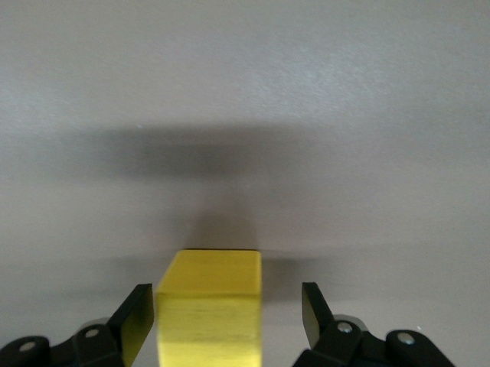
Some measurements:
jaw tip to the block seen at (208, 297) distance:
3.0 centimeters
